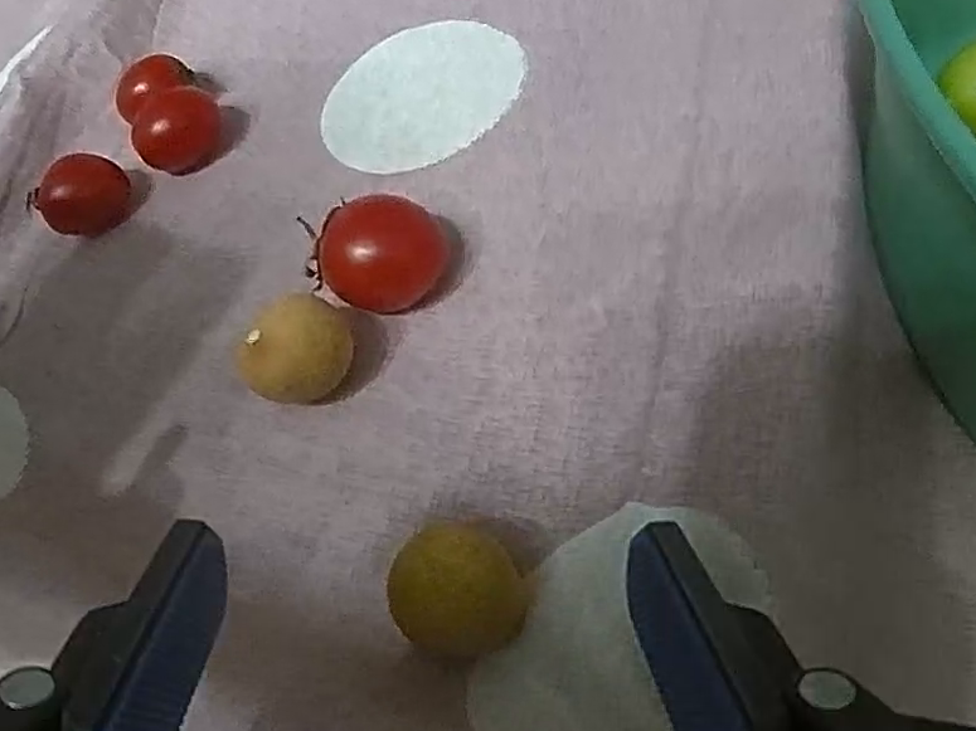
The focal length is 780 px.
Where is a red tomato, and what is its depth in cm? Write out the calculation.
Position in the image: (384, 253)
Edge pixels: (326, 220), (434, 285)
Size in the image = sqrt((434 - 326)^2 + (285 - 220)^2) = 126 px
True size: about 3.1 cm
Depth = focal length * true size / size in the image = 780 * 3.1 / 126 = 19.2 cm
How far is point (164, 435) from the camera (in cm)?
19.3
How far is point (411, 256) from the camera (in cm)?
18.3
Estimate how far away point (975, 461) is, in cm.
14.0
